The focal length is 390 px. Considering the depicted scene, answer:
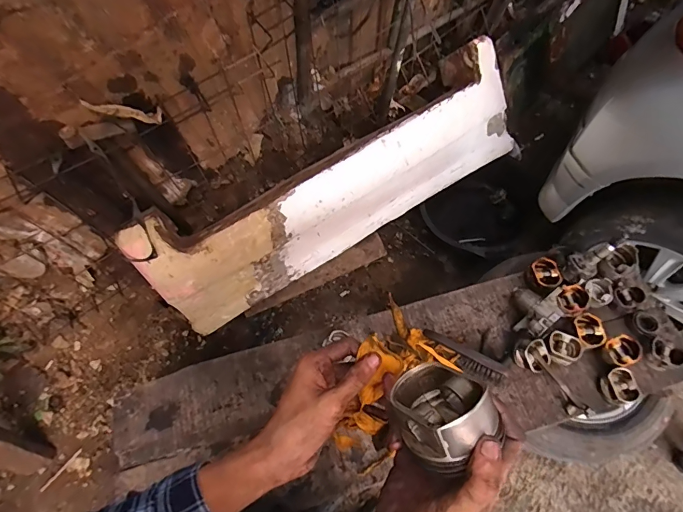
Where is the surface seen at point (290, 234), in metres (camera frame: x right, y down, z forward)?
(-0.160, -0.067, 1.226)

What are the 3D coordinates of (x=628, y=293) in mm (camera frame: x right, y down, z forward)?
(681, 89, 928)

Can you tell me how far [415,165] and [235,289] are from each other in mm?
732

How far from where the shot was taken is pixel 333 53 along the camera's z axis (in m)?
1.29

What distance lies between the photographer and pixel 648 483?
122.6 centimetres

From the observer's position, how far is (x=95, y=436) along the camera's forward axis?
4.025 ft

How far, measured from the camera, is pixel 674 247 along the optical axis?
41.30 inches

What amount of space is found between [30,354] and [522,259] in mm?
1546

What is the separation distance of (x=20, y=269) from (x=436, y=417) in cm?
126.3

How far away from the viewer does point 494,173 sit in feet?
5.13

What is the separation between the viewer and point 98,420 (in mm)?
1236

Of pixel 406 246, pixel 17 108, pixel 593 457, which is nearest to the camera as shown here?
pixel 17 108

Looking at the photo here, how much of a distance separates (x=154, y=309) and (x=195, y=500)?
1185 millimetres

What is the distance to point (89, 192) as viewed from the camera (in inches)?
40.60

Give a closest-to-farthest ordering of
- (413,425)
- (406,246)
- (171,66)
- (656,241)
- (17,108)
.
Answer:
(413,425)
(17,108)
(171,66)
(656,241)
(406,246)

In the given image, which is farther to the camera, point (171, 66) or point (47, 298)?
point (47, 298)

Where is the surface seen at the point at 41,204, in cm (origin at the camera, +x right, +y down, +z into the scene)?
(-74.5, -12.8, 97.0)

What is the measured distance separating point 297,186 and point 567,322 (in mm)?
800

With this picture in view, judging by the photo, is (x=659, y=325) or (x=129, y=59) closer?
(x=129, y=59)

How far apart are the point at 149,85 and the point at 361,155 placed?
609mm

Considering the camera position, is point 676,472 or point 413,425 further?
point 676,472

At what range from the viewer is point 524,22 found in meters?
1.45

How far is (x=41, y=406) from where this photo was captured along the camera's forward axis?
123.8cm
